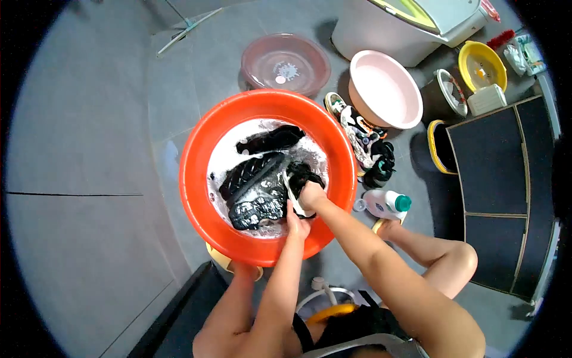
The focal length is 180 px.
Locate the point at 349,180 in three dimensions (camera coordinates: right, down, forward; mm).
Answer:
(191, -1, 535)

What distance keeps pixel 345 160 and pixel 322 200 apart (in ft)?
0.52

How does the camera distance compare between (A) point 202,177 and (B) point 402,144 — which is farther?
(B) point 402,144

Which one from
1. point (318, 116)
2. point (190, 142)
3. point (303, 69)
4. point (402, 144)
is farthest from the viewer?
point (402, 144)

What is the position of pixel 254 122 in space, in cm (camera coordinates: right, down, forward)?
(-10.9, -20.1, 61.5)

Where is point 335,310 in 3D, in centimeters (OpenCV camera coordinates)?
(16.9, 44.3, 49.2)

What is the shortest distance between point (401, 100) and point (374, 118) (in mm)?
202

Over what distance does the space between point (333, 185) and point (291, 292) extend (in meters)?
0.36

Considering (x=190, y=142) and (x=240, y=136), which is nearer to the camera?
(x=190, y=142)

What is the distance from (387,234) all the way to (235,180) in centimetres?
59.6

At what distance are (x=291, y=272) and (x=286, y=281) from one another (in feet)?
0.10

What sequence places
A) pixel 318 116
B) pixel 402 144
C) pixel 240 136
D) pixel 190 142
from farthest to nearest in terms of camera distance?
pixel 402 144 → pixel 240 136 → pixel 318 116 → pixel 190 142

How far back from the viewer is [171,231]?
521 millimetres

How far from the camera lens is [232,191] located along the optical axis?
0.59 m

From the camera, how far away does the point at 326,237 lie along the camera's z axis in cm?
53.5

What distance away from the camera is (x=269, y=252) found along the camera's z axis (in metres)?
0.53

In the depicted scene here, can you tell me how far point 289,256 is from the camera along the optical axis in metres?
0.44

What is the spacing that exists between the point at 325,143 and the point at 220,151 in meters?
0.36

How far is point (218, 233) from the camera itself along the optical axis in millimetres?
540

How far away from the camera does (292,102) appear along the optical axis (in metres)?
0.53

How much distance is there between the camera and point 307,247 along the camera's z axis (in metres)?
0.50

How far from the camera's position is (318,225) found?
1.803ft

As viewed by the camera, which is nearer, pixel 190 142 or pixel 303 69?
pixel 190 142
